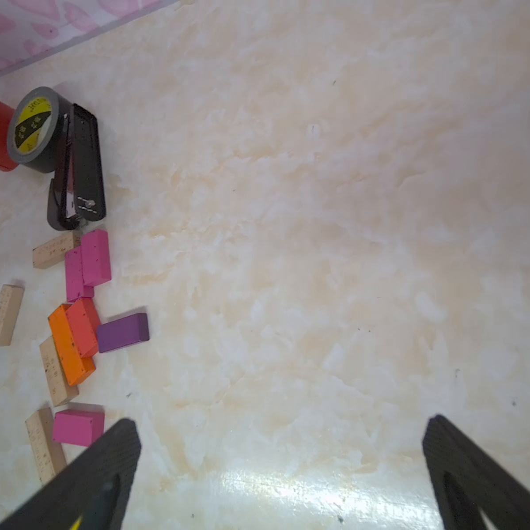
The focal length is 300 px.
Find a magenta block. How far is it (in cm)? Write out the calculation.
Position in the image: (95, 240)
Edges: (93, 231), (97, 285)
Span in pixels = √((97 - 93)² + (285 - 231)²) = 54 px
Physical span ≈ 6.3 cm
Depth = focal length · physical span / span in pixels = 300 · 6.3 / 54 = 35.0 cm
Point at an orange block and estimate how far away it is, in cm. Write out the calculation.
Position in the image: (77, 367)
Edges: (55, 310), (84, 380)
Span in pixels = √((84 - 55)² + (380 - 310)²) = 76 px
Physical span ≈ 9.1 cm
Depth = focal length · physical span / span in pixels = 300 · 9.1 / 76 = 35.9 cm
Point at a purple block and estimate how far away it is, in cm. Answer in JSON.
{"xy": [125, 332], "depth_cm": 32.4}
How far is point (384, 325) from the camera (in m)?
0.250
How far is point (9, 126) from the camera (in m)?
0.438
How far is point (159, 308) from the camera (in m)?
0.331
